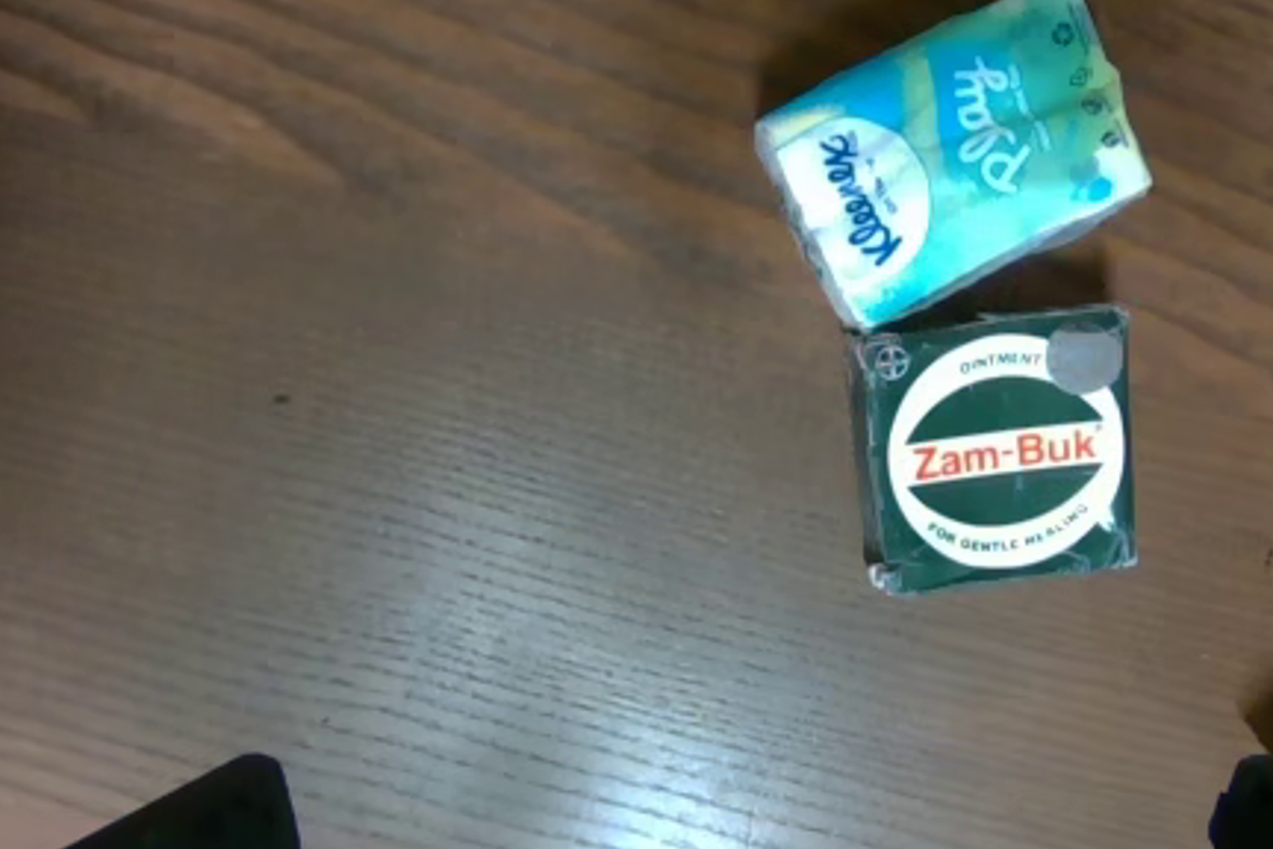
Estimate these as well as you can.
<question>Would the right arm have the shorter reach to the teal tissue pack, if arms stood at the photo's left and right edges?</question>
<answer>yes</answer>
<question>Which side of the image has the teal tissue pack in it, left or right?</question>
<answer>right</answer>
